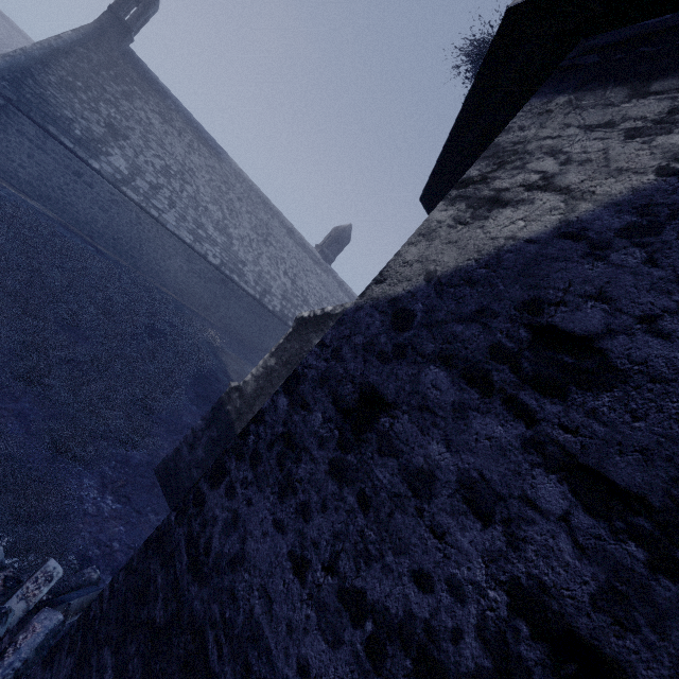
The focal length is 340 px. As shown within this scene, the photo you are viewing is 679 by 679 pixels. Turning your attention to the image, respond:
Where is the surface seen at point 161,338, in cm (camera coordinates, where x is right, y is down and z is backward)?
(-626, -2, -1196)

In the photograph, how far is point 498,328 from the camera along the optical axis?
1.87 meters

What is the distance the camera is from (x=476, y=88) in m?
3.51

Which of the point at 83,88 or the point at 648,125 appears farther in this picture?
the point at 83,88

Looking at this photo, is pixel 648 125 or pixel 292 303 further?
pixel 292 303

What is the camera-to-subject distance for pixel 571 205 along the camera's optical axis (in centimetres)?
201

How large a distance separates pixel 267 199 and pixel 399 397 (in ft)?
90.2

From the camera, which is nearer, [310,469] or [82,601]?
[310,469]

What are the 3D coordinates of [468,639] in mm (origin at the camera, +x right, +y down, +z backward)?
(477, 1110, -1257)

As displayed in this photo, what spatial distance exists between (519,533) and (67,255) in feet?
47.2

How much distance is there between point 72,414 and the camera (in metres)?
5.76

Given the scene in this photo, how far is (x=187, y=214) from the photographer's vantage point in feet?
64.2

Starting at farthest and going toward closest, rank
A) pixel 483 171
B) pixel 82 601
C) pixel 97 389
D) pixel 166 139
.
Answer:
pixel 166 139 → pixel 97 389 → pixel 82 601 → pixel 483 171

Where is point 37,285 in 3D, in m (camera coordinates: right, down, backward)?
(-7.43, -1.32, -8.36)

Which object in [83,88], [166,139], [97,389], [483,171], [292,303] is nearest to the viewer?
[483,171]

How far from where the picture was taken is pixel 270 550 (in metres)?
1.99

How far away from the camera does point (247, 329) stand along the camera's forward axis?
75.6 ft

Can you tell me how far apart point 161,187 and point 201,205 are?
238cm

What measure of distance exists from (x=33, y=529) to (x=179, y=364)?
7.47 metres

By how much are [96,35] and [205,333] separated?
17082mm

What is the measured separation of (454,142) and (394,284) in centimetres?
306

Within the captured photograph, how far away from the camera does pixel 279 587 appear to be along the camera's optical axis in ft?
5.99

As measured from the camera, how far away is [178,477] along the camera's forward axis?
613 cm
